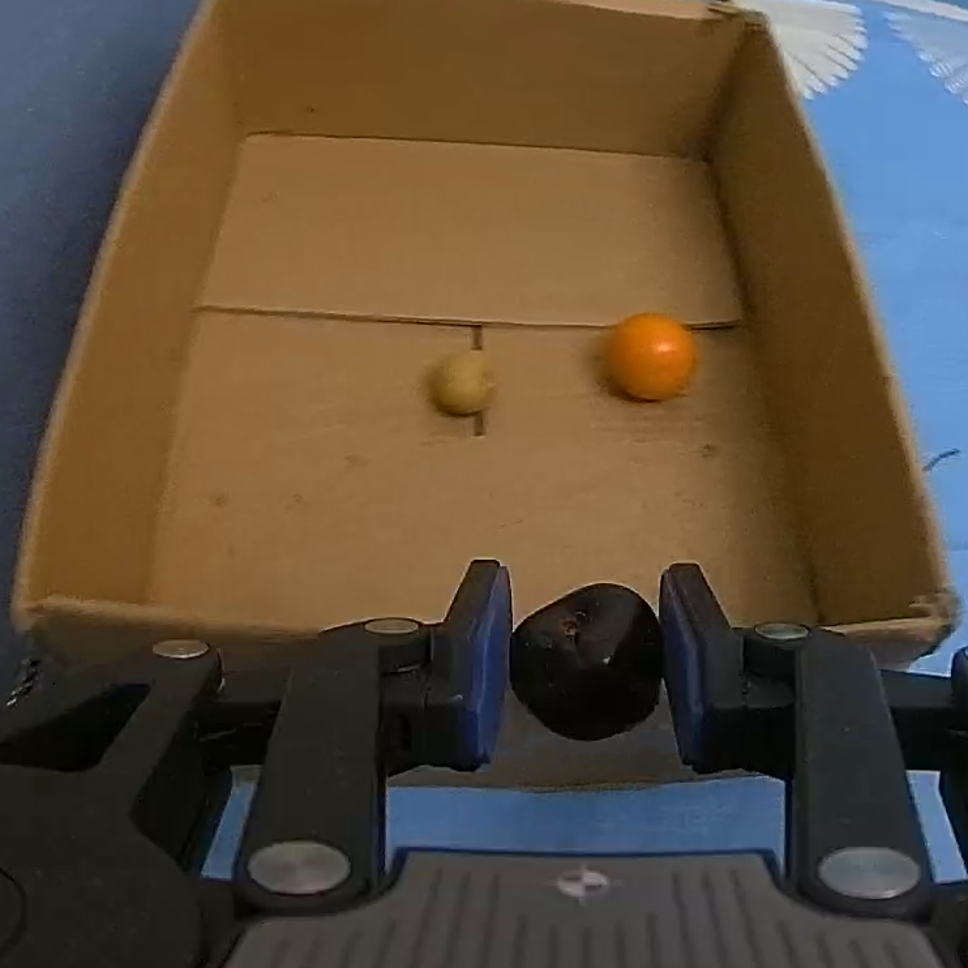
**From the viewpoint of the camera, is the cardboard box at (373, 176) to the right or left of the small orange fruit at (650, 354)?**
Left.

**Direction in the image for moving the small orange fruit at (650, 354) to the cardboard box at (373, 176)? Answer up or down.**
Up.

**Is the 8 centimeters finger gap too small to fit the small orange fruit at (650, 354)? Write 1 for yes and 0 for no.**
0

